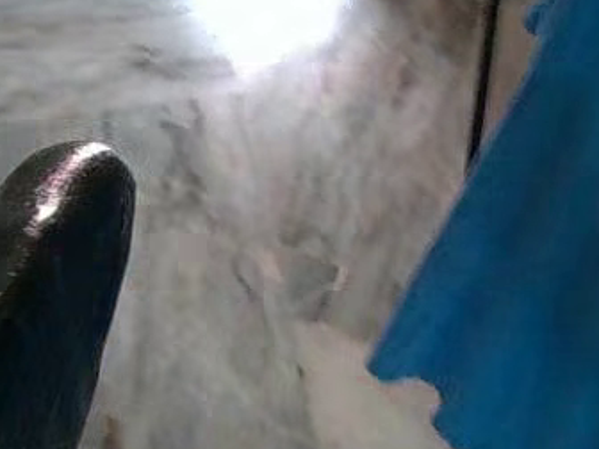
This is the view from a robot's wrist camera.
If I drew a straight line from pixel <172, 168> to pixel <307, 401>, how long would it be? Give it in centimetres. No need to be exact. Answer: 43 centimetres
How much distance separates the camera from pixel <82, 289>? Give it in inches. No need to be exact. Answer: 3 inches
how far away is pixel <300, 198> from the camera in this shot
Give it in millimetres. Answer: 1092 millimetres
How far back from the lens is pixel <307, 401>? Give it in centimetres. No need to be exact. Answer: 88 centimetres
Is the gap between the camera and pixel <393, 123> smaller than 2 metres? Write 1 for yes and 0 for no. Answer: 1
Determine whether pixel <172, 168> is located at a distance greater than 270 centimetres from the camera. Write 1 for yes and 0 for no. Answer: 0
